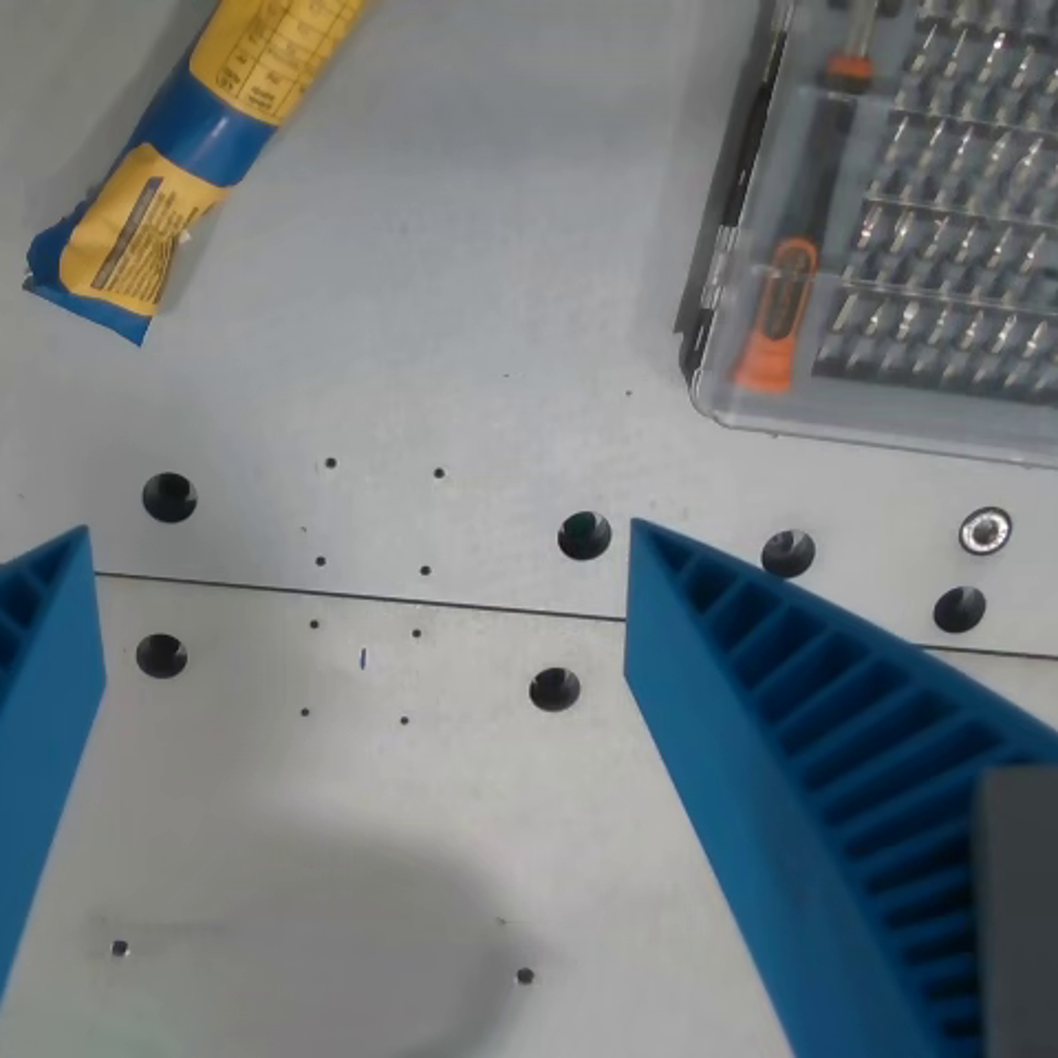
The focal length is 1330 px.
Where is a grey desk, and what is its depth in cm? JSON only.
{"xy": [389, 331], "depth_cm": 42.5}
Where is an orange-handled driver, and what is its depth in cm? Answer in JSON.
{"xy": [779, 309], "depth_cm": 40.5}
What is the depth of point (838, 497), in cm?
45.4
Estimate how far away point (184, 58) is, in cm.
36.6
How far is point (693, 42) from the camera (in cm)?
38.7
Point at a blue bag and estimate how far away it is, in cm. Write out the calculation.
Position in the image: (190, 166)
Edge pixels: (145, 111), (244, 177)
Size in pixels = √((244 − 145)² + (177 − 111)²) = 119 px
Actual size ≈ 3.2 cm
Depth = focal length × actual size ÷ size in pixels = 1330 × 3.2 ÷ 119 = 35.8 cm
